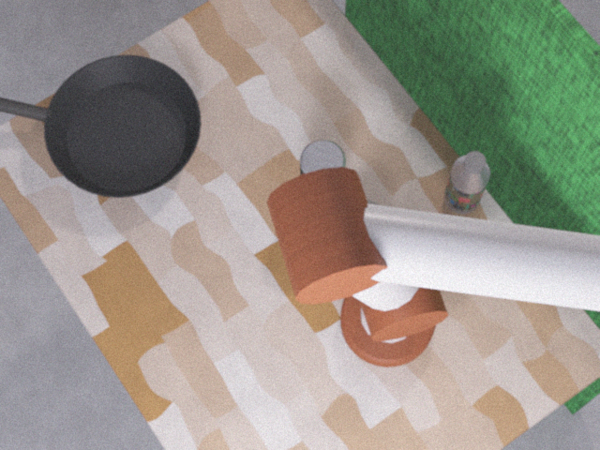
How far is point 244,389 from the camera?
163.1cm

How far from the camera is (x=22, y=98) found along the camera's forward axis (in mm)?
2690

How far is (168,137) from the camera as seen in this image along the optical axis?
176.3cm

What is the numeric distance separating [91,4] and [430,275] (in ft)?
5.932

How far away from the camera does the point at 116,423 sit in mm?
2427

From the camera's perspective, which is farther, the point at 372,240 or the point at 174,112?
the point at 174,112

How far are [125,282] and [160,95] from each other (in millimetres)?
311

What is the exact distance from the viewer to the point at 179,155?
175.2cm

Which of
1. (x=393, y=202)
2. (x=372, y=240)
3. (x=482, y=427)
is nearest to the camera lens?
(x=372, y=240)

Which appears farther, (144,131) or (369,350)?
(144,131)

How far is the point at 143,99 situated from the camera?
178.5cm

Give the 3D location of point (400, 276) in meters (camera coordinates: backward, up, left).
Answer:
(-1.204, -0.054, -0.107)

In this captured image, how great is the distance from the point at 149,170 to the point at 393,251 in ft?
2.150

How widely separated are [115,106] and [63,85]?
0.087 m

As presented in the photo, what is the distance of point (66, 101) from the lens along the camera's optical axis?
176.0 centimetres

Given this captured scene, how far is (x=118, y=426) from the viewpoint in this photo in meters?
2.425

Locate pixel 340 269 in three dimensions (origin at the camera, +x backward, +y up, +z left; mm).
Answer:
(-1158, -46, -42)
